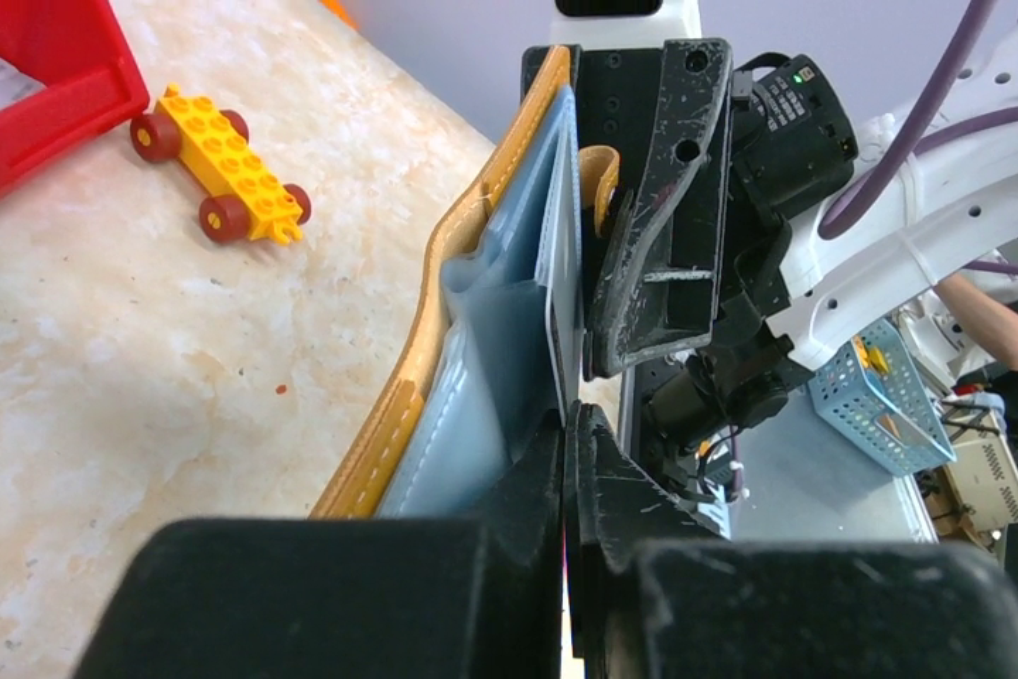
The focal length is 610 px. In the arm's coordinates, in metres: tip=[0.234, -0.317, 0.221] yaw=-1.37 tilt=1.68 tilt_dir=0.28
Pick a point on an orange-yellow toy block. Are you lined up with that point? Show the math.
Orange-yellow toy block: pixel (222, 159)
Going straight down, the gripper lands at: (285, 669)
Offset right in the picture ≈ -0.138 m
Offset up in the picture ≈ 0.240 m
Picture right, in the arm's axes = (cos(yaw), sin(yaw)) = (cos(-1.37), sin(-1.37)) = (0.199, -0.980)
Picture up, in the arm's axes = (-sin(yaw), cos(yaw)) = (0.980, 0.199)
Move = offset right × picture right + offset up × picture up = -0.138 × (0.199, -0.980) + 0.240 × (0.980, 0.199) = (0.208, 0.183) m
Goal = tip + move = (0.234, -0.317) + (0.208, 0.183) = (0.442, -0.134) m
Length of the move = √(0.208² + 0.183²) = 0.277 m
Lined up (within 0.02 m)? 0.277 ≥ 0.02, so no
